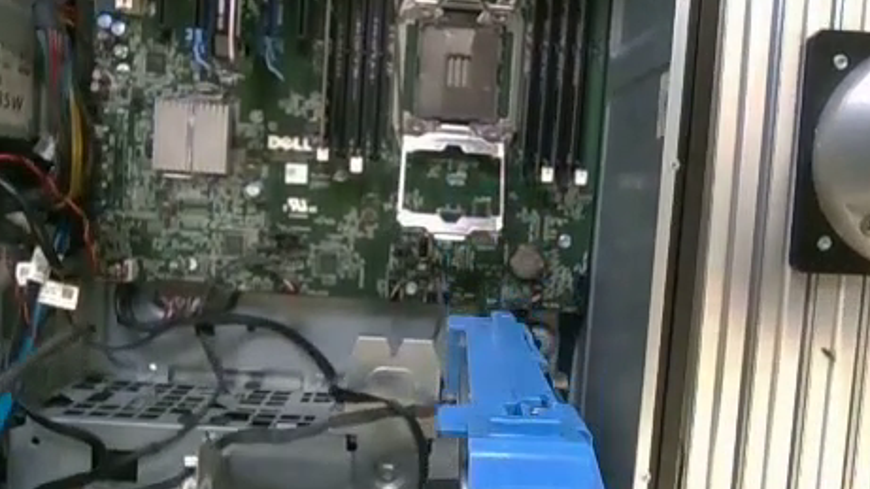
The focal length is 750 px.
**Question:** In the wrist camera image, does the motherboard at (350, 16) need to be moved right or left to be at the blue bracket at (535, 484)?
**Answer:** Right

**Question:** Relative to the motherboard at (350, 16), is the blue bracket farther from or closer to the camera?
**Answer:** Closer

**Question:** On screen, relative to the blue bracket, is the square silver processor chip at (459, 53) up or down?
**Answer:** Up

